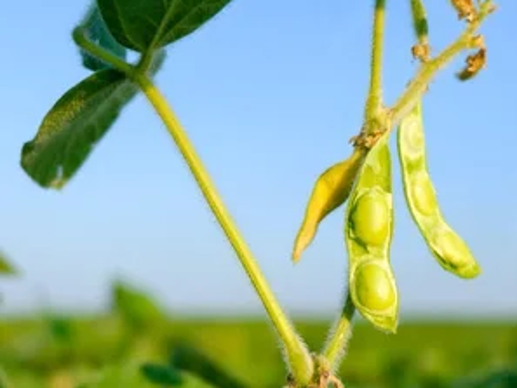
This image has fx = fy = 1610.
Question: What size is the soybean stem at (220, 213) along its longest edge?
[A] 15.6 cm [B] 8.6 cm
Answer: [B]

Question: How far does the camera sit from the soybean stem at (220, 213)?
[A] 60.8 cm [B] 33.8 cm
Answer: [B]

